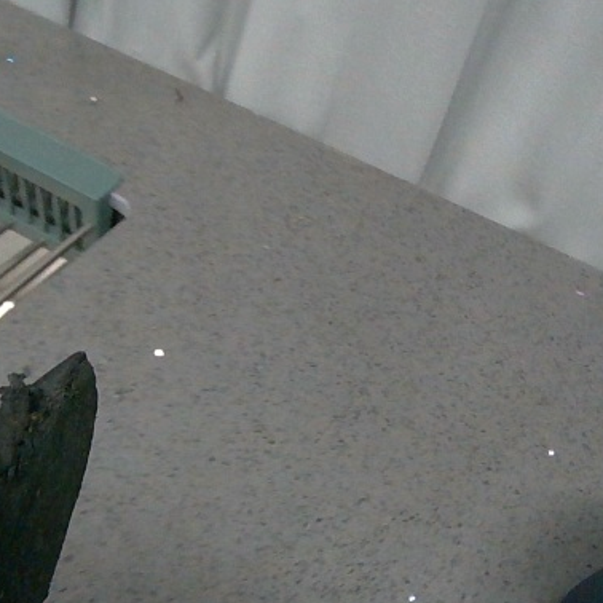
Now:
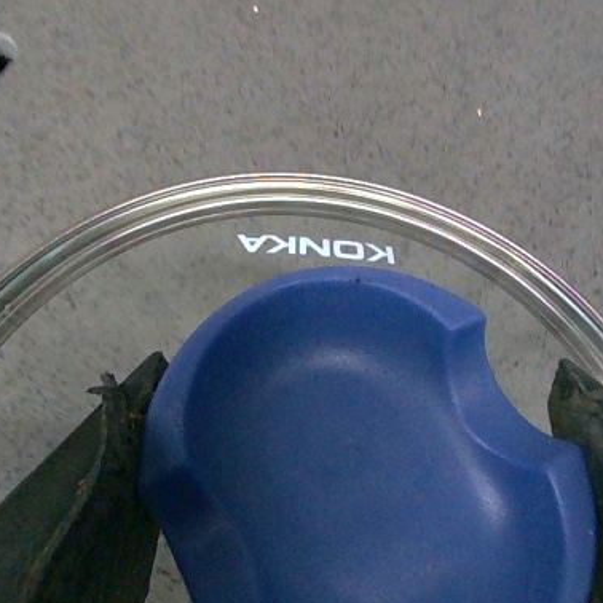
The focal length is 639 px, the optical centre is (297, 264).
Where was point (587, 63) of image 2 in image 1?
[532, 311]
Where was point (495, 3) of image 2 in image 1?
[476, 252]
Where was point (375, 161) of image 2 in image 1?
[352, 349]
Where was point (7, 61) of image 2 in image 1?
[120, 217]
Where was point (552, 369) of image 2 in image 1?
[434, 527]
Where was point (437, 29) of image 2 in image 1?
[427, 262]
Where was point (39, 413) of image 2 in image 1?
hidden
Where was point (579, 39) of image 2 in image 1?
[532, 292]
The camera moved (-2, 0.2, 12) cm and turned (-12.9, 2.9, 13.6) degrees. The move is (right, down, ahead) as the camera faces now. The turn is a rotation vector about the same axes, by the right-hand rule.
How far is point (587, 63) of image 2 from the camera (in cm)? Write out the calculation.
Same point in image 1: (532, 311)
Lens distortion: small
Without the rotation = (532, 311) rotated by (12.9, -2.9, -13.6) degrees = (487, 115)
Disparity in x = 487 − 587 = -100 px
Pixels from centre = 487 − 297 = 190 px
Depth = (focal length × move right − pixels from centre × move ahead) / disparity = (639 × (-2) − 190 × 12) / (-100) = (-1278 − 2280) / (-100) = -3558 / (-100) = 35.6 cm
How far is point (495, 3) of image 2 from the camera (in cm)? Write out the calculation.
Same point in image 1: (476, 252)
Lens distortion: small
Without the rotation = (476, 252) rotated by (12.9, -2.9, -13.6) degrees = (422, 68)
Disparity in x = 422 − 495 = -73 px
Pixels from centre = 422 − 297 = 125 px
Depth = (focal length × move right − pixels from centre × move ahead) / disparity = (639 × (-2) − 125 × 12) / (-73) = (-1278 − 1500) / (-73) = -2778 / (-73) = 38.1 cm
